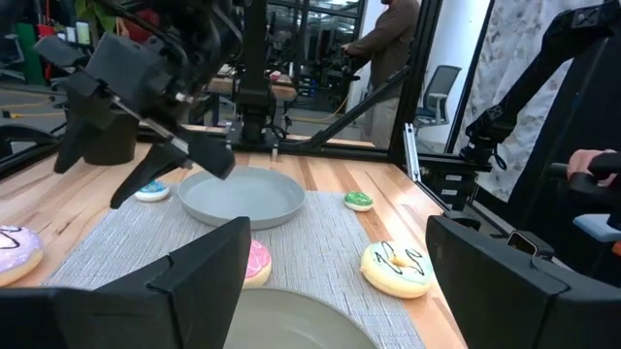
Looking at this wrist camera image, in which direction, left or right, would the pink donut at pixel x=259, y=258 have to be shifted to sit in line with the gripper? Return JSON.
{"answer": "right"}

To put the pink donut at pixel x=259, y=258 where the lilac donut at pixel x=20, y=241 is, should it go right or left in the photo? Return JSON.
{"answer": "left"}

